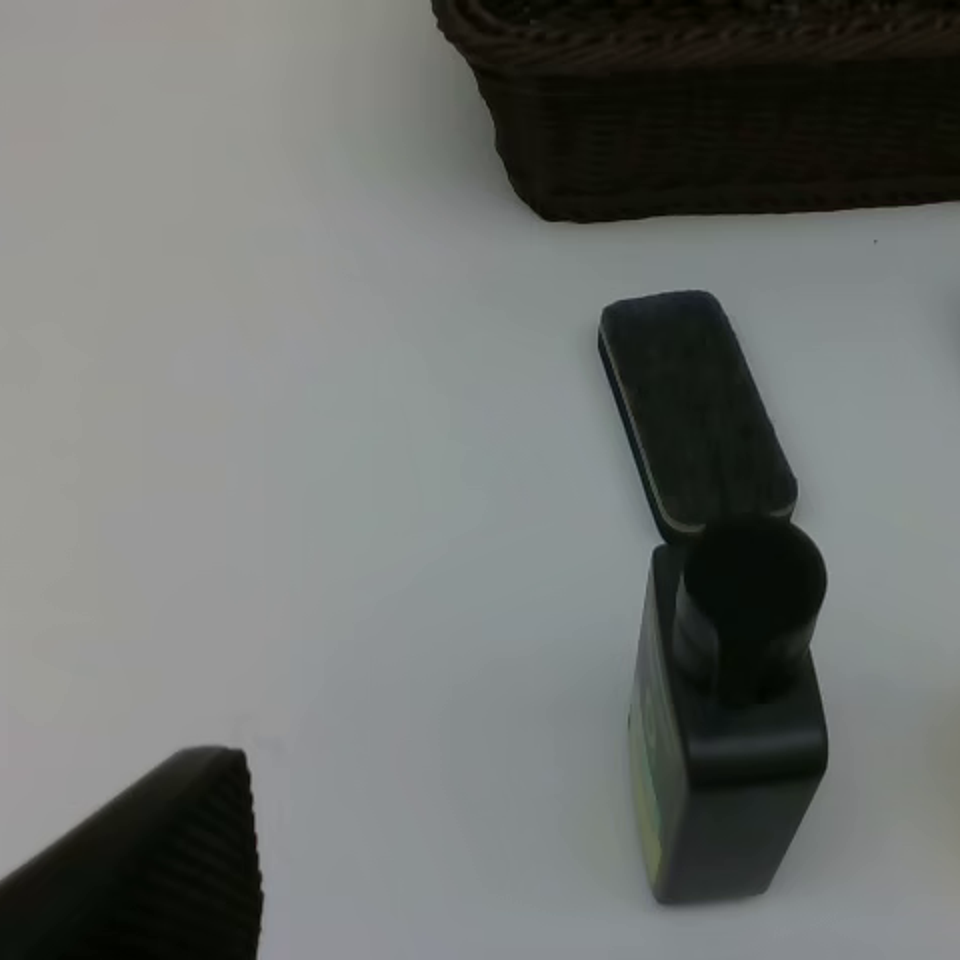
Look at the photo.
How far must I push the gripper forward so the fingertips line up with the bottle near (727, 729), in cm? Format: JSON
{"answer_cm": 13}

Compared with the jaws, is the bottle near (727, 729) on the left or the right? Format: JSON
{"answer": "right"}

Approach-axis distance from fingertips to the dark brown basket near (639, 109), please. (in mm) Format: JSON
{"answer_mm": 387}

